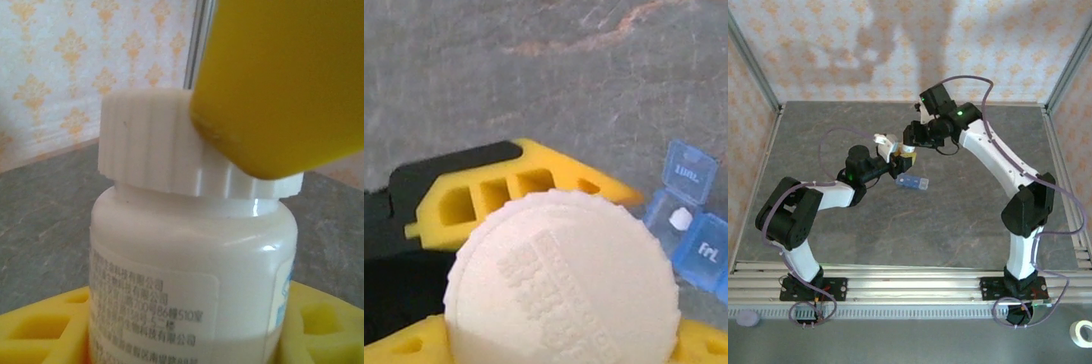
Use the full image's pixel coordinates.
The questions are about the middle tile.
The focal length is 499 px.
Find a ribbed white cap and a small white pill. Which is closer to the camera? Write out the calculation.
Ribbed white cap: pixel (563, 283), depth ≈ 8.5 cm
Small white pill: pixel (677, 219), depth ≈ 29.9 cm
Comparison: 8.5 < 29.9
Closer to the camera: ribbed white cap
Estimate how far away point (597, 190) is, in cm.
14.0
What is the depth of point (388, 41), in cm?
42.8
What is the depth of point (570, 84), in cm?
34.6
